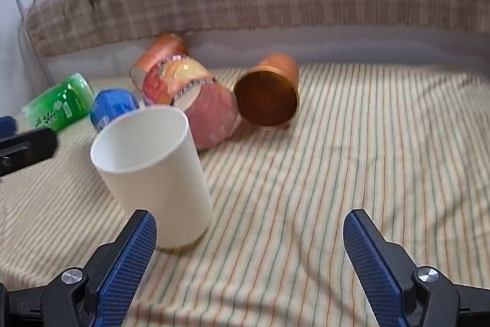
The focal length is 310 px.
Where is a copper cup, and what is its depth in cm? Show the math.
Pixel: (168, 44)
Edge pixels: (130, 77), (181, 39)
Apparent span = √((181 − 130)² + (77 − 39)²) = 64 px
Real span ≈ 9.9 cm
Distance = focal length × real span ÷ apparent span = 310 × 9.9 ÷ 64 = 48.0 cm
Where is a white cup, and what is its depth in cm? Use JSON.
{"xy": [143, 170], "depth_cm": 17.8}
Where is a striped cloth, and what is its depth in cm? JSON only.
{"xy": [257, 319], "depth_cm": 17.5}
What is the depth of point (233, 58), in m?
0.493
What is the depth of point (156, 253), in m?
0.230
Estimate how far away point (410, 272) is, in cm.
7.2
